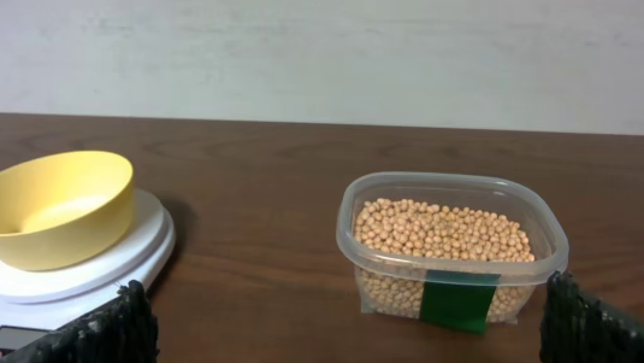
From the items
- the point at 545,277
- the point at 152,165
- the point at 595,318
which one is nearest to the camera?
the point at 595,318

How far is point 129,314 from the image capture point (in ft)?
0.283

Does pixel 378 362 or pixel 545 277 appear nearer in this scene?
pixel 545 277

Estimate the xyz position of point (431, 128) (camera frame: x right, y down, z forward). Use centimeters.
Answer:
(16.9, -8.1, 59.2)

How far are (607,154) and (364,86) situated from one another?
0.341m

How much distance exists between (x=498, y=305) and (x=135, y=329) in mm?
249

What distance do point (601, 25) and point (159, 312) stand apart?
60.6cm

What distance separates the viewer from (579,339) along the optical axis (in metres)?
0.080

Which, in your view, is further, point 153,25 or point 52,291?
point 153,25

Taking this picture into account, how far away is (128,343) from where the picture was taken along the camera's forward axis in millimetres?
84

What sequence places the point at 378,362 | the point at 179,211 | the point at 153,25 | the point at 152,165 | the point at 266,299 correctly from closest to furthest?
the point at 378,362
the point at 266,299
the point at 179,211
the point at 152,165
the point at 153,25

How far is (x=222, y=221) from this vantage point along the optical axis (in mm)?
421

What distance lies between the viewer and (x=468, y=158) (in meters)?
0.508

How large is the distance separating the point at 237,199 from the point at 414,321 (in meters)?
0.246

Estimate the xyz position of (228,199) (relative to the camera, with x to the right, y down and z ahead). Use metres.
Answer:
(-0.107, 0.021, 0.455)

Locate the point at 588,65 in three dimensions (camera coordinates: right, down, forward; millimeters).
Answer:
(364, -158, 514)

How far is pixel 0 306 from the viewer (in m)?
0.299

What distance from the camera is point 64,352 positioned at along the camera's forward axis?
70 millimetres

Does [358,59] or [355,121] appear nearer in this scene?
[358,59]

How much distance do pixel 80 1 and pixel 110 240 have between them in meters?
0.443

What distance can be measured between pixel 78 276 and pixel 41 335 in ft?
0.142

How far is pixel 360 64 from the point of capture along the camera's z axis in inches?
22.05

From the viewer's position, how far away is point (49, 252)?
28.0cm
